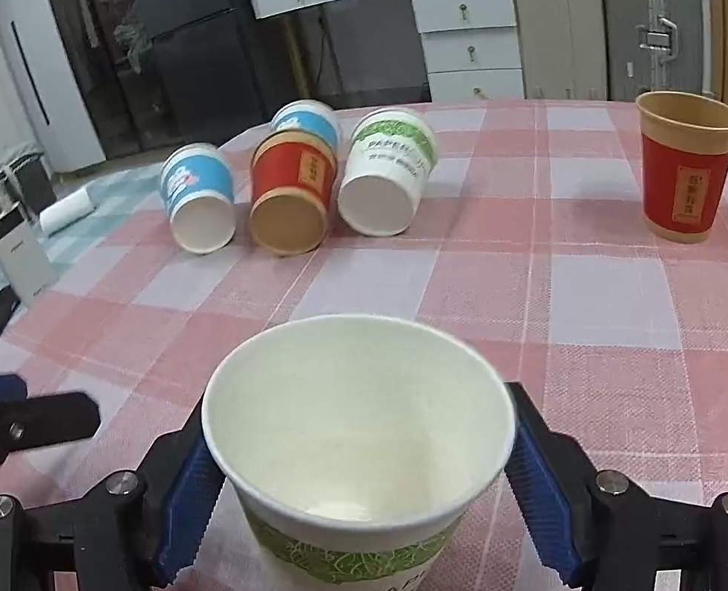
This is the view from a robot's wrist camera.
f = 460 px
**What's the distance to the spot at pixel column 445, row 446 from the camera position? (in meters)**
It's roughly 0.120m from the lens.

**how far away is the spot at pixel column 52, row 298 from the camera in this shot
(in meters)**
Around 0.376m.

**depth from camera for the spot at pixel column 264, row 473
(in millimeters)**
Its depth is about 118mm.

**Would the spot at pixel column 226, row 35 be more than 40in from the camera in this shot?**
yes

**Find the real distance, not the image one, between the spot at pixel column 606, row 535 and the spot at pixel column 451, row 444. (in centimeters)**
Close to 5.8cm.

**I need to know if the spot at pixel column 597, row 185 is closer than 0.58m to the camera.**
yes

